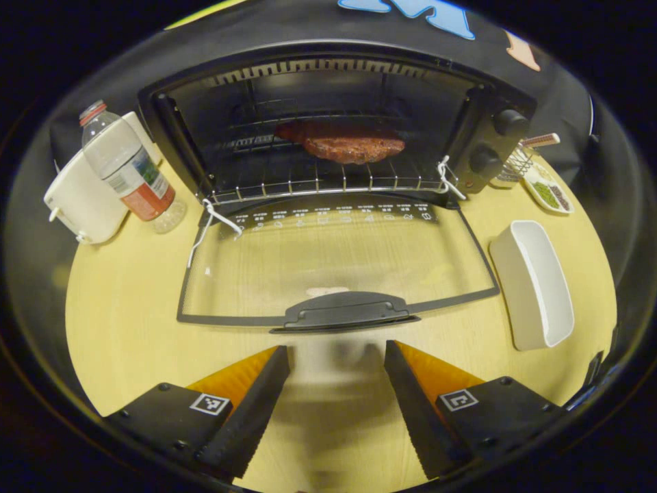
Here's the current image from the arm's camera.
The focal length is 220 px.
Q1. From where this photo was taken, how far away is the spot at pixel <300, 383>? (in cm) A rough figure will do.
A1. 15 centimetres

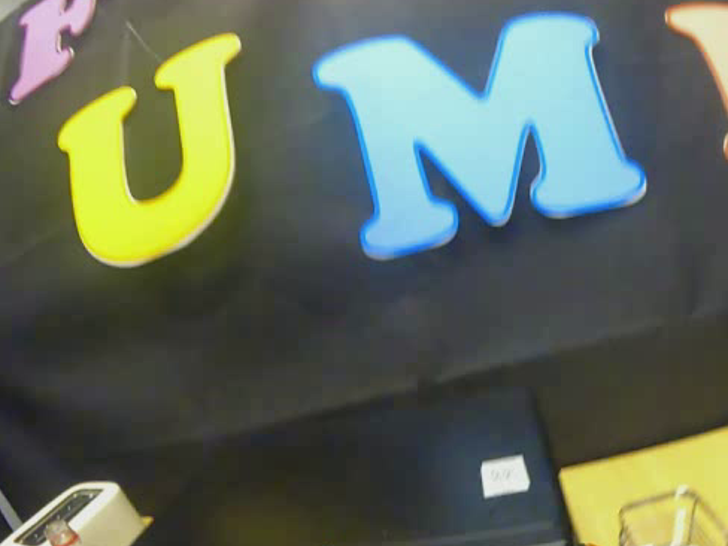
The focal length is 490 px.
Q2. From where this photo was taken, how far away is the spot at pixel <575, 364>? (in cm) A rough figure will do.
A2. 50 centimetres

